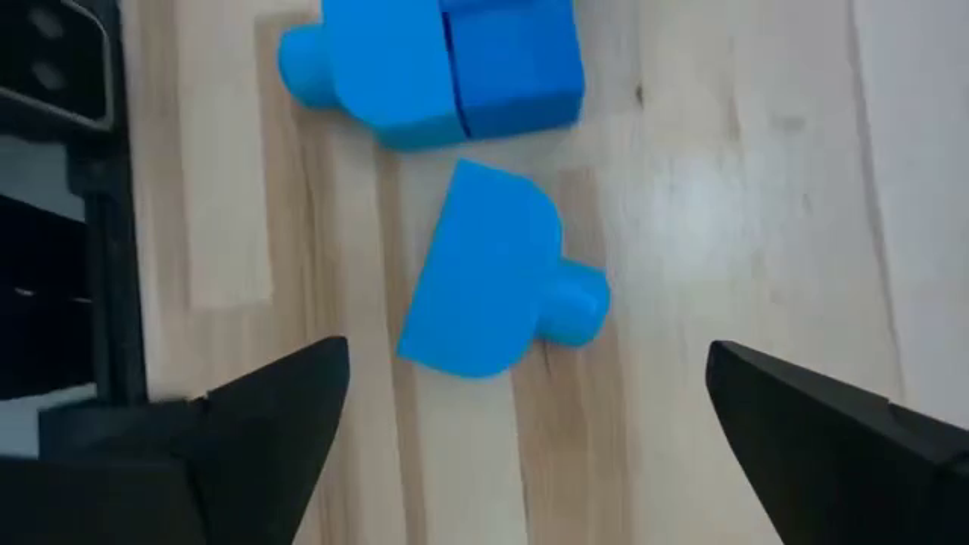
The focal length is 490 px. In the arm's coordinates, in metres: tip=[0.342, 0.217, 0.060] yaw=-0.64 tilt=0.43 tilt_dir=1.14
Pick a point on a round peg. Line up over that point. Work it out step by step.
Round peg: pixel (492, 288)
Where the gripper would land: (532, 345)
Error right in the image ~ -0.012 m
Error up in the image ~ 0.017 m
Image right, in the arm's axes = (cos(yaw), sin(yaw)) = (cos(-0.64), sin(-0.64)) = (0.802, -0.597)
Image up, in the arm's axes = (-sin(yaw), cos(yaw)) = (0.597, 0.802)
Move = error right * image right + error up * image up = -0.012 * (0.802, -0.597) + 0.017 * (0.597, 0.802) = (0.001, 0.021) m
Goal = tip + move = (0.342, 0.217) + (0.001, 0.021) = (0.343, 0.238) m
Distance to move = sqrt(0.001**2 + 0.021**2) = 0.021 m
Lined up already (within 0.02 m)? 0.021 >= 0.02, so no
